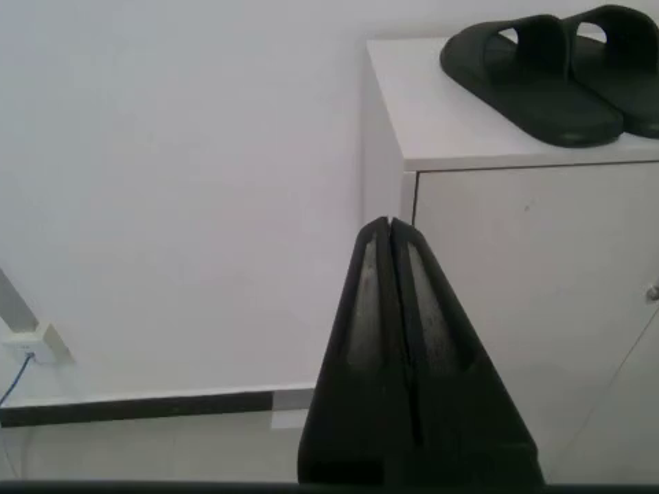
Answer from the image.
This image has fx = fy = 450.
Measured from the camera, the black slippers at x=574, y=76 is 33.6cm away.
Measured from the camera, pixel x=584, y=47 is 37.7cm away.
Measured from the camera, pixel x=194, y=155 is 55.1cm away.
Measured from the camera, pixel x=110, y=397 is 85.3cm away.
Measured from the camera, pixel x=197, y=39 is 47.3cm away.
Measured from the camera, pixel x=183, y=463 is 83.3cm away.
